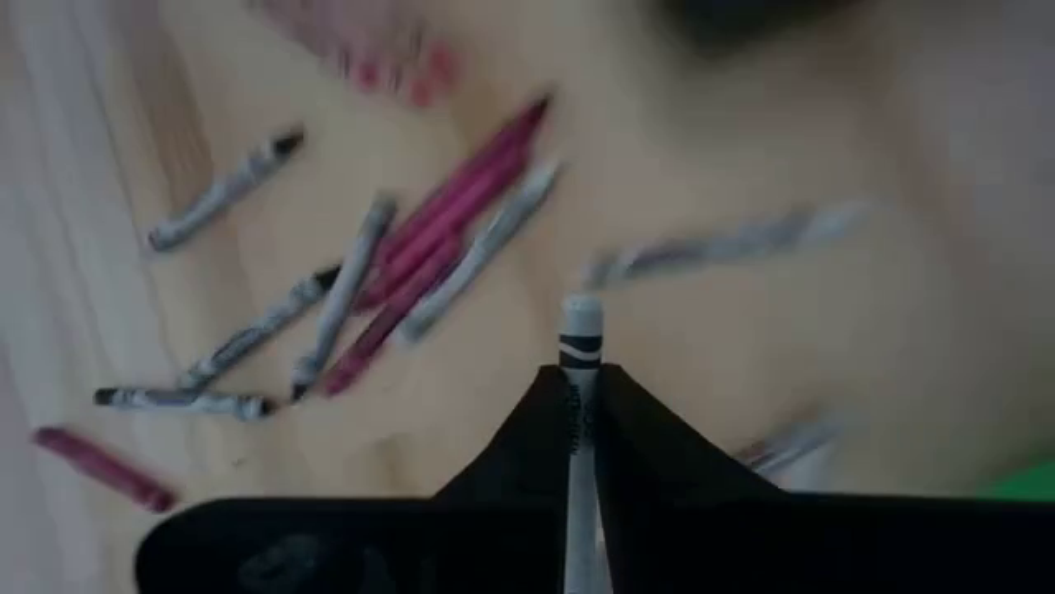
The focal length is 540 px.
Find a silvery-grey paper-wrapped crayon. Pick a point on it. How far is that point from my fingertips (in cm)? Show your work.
Where the fingertips would meet: at (580, 395), depth ≈ 11.0 cm
Silvery-grey paper-wrapped crayon: at (811, 225), depth ≈ 17.6 cm
Ahead = object depth − fingertip depth = 17.6 − 11.0 = 6.6 cm
Right of the fingertips ≈ 8.3 cm
Down from the fingertips ≈ -4.4 cm
Straight-line distance = √(ahead² + right² + down²) = √(6.6² + 8.3² + (-4.4)²) = 11.5 cm
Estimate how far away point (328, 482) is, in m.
0.21
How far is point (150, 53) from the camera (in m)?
0.25
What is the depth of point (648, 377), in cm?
18.6
